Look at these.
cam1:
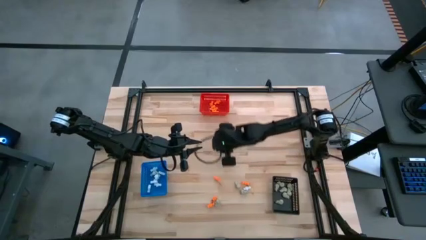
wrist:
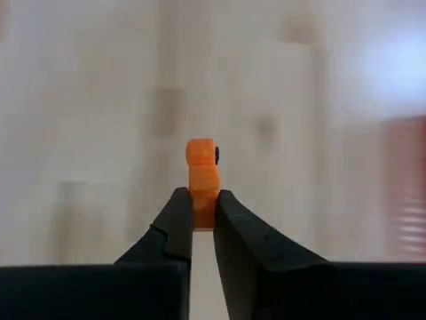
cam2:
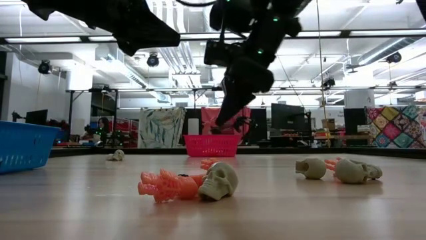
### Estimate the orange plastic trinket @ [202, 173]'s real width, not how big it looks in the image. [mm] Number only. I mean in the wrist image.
11

